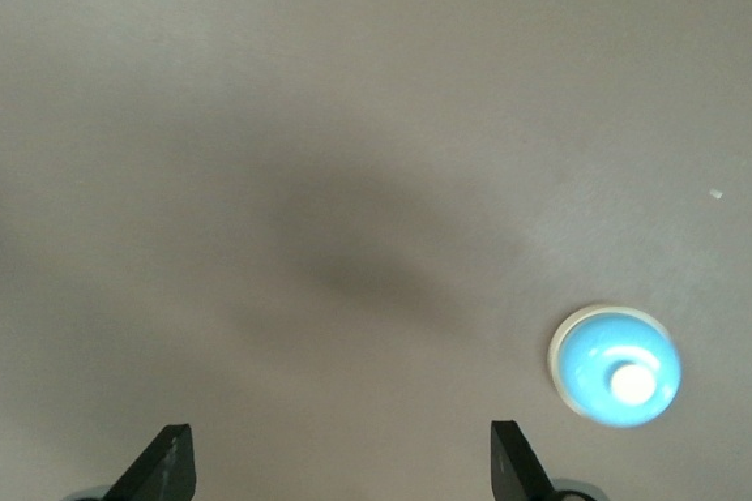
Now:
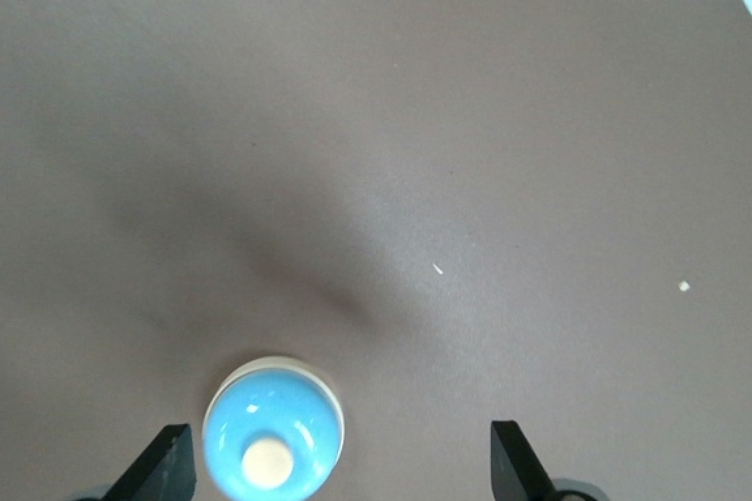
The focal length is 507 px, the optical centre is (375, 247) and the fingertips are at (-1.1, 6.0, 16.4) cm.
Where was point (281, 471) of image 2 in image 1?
[645, 387]
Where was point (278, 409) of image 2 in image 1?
[620, 341]
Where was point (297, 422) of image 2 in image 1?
[640, 347]
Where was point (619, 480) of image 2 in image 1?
out of view
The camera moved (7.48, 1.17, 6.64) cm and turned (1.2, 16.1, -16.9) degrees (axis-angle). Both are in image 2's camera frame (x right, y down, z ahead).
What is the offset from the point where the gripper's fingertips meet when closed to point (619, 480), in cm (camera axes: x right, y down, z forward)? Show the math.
Same point in image 1: out of view, so can't triangulate
Estimated depth ≈ 25.2 cm
Right of the camera ≈ 12.3 cm
Down from the camera ≈ 11.8 cm
Offset = (right, down, depth) − fingertips = (12.3, 11.8, 25.2) − (-1.1, 6.0, 16.4) = (13.4, 5.8, 8.8) cm
Between the fingers? no
